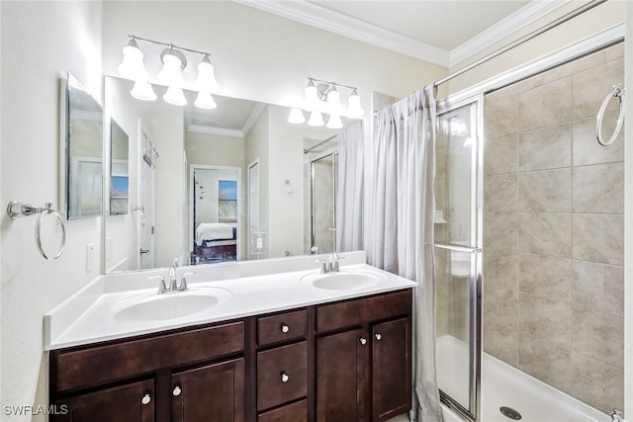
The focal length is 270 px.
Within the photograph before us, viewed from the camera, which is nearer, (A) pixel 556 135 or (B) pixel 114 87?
(B) pixel 114 87

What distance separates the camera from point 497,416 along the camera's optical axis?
175 cm

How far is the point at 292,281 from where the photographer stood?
1.69 meters

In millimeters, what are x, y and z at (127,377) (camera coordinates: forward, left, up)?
(1007, 702, -616)

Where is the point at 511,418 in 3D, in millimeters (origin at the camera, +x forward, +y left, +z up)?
(1736, -1249, -1328)

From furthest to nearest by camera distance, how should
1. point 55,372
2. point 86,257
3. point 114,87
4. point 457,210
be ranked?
1. point 457,210
2. point 114,87
3. point 86,257
4. point 55,372

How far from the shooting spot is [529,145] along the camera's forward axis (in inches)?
81.7

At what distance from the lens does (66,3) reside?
1.02 m

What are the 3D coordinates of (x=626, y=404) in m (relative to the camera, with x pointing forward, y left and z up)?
(0.43, -0.49, -0.30)

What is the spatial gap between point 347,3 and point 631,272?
7.11 ft

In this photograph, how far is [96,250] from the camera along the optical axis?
1348 millimetres

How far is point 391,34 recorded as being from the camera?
2.21m

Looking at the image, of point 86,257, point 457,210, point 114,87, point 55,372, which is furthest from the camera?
point 457,210

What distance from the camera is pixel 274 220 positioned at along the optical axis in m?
1.89

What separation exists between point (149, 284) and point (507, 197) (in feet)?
8.64

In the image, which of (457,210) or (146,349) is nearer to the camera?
(146,349)

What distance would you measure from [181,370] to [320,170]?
4.79 ft

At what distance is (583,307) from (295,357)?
1.92m

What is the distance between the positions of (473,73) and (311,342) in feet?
8.38

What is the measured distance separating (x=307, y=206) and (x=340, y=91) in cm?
94

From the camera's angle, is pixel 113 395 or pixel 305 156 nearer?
pixel 113 395

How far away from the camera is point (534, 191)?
2.05 m

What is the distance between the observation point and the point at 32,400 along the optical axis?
2.65ft
